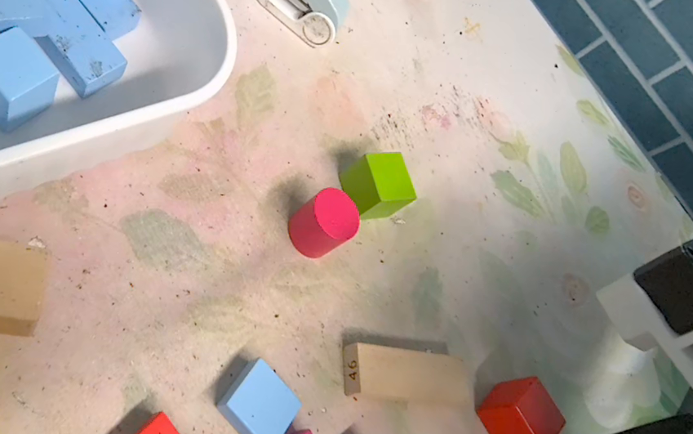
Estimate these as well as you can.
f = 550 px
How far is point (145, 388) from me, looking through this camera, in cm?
24.6
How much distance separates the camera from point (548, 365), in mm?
413
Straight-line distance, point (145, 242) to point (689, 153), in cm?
60.1
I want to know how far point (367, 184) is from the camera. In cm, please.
33.8
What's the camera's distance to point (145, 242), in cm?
26.8
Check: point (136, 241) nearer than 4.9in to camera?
No
